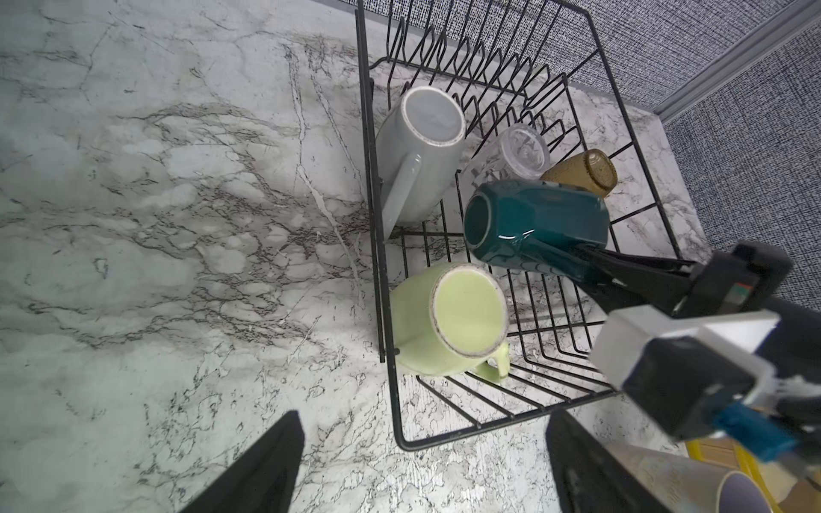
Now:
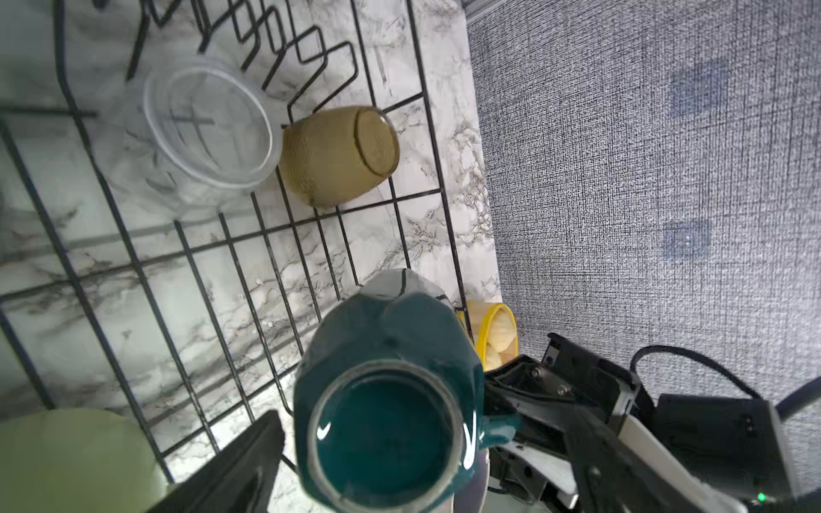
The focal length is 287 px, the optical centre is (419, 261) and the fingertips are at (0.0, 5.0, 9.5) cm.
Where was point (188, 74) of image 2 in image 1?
[516, 131]
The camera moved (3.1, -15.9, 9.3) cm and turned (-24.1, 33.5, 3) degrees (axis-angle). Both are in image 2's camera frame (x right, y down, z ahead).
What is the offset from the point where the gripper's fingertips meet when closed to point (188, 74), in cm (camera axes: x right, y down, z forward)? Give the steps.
Same point in image 1: (516, 131)
Lens distortion: small
With the camera's turn undone = (516, 131) rotated by (24.1, -33.5, -3) degrees = (330, -61)
Disparity in x = 330 - 188 = 142 px
Pixels from centre = 330 - 419 = -89 px
Depth = (focal length * move right - pixels from centre * move ahead) / disparity = (287 * 3.1 - (-89) * 9.3) / 142 = (889.7 - (-827.7)) / 142 = 1717.4 / 142 = 12.1 cm
Right of the camera ~ -9.8 cm
Down from the camera ~ -7.4 cm
Offset = (right, down, depth) - fingertips = (-9.8, -7.4, 12.1) - (0.0, 5.0, 9.5) = (-9.8, -12.4, 2.6) cm
Between the fingers? no
